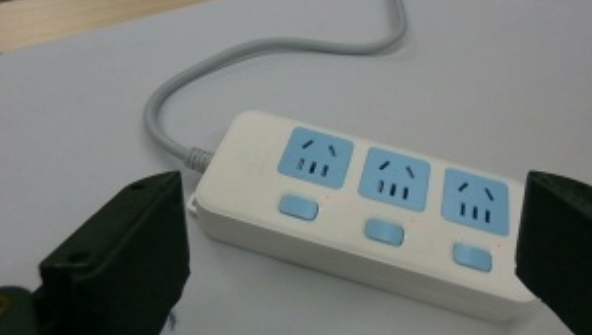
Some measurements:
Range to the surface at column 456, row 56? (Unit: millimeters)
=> Estimated at 355 mm.
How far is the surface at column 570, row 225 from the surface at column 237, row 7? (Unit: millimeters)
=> 337 mm or so.
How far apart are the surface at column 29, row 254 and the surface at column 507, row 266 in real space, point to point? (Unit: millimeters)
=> That's roughly 228 mm.
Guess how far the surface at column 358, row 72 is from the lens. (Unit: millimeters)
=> Looks like 329 mm.
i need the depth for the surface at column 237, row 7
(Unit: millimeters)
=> The surface at column 237, row 7 sits about 368 mm away.
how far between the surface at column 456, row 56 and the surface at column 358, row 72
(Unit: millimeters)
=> 91 mm or so.
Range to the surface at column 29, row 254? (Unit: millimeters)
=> The depth is 220 mm.
